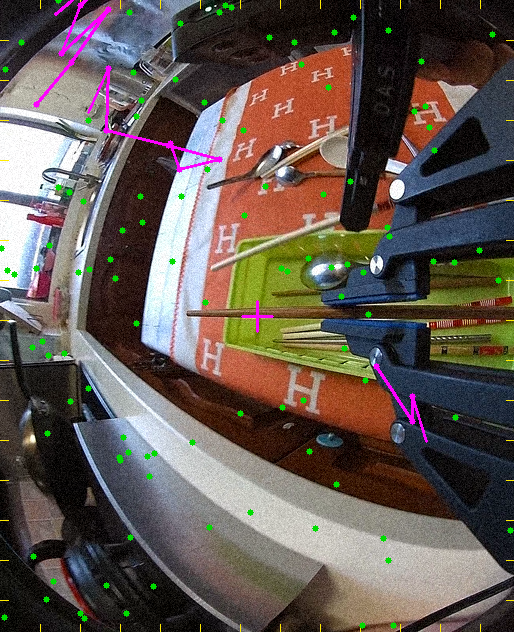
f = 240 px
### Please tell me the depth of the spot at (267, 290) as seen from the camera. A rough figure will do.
The image puts the spot at (267, 290) at a depth of 11 inches.

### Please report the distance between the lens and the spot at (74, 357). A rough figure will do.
The camera sees the spot at (74, 357) at a depth of 26 inches.

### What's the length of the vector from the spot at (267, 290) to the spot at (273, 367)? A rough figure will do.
The 3D distance between the spot at (267, 290) and the spot at (273, 367) comes to 4 inches.

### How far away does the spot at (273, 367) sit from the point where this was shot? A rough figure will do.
The image puts the spot at (273, 367) at a depth of 11 inches.

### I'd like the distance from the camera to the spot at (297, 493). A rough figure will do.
Looking through the camera, the spot at (297, 493) is about 6 inches away.

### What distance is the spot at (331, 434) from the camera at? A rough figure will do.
The depth at the spot at (331, 434) is 12 inches.

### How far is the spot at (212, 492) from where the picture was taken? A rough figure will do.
Measured from the camera, the spot at (212, 492) is 7 inches away.

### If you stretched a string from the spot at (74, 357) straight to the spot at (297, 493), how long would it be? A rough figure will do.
The straight-line distance between the spot at (74, 357) and the spot at (297, 493) is 35 inches.

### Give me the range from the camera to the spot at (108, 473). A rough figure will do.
In camera coordinates, the spot at (108, 473) has a depth of 7 inches.

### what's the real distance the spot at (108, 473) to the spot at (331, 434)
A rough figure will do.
The spot at (108, 473) and the spot at (331, 434) sit about 11 inches from each other.

